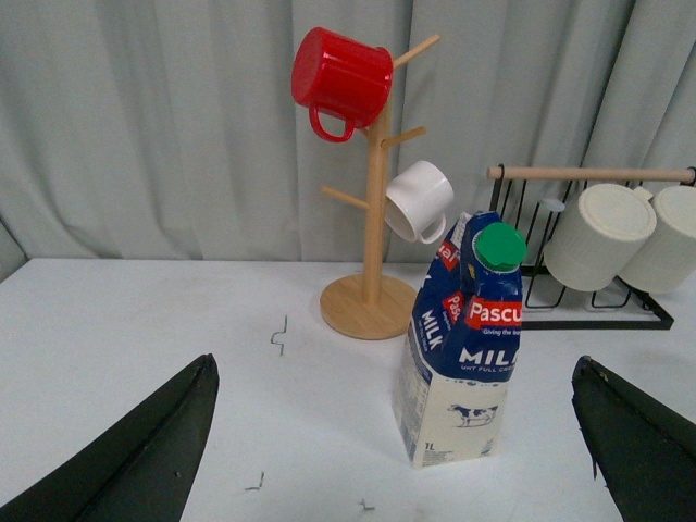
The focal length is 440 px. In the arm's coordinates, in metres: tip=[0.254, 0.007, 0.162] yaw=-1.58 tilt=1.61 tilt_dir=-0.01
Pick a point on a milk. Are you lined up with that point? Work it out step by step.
Milk: pixel (461, 350)
Going straight down, the gripper lands: below the image
Error right in the image ≈ 0.071 m
Error up in the image ≈ 0.148 m
Image right, in the arm's axes = (cos(yaw), sin(yaw)) = (cos(-1.58), sin(-1.58)) = (-0.009, -1.000)
Image up, in the arm's axes = (-sin(yaw), cos(yaw)) = (1.000, -0.009)
Move = error right × image right + error up × image up = 0.071 × (-0.009, -1.000) + 0.148 × (1.000, -0.009) = (0.147, -0.072) m
New position = tip + move = (0.254, 0.007) + (0.147, -0.072) = (0.401, -0.065) m
Length of the move = √(0.147² + (-0.072)²) = 0.164 m
Lined up (within 0.02 m)? 0.164 ≥ 0.02, so no
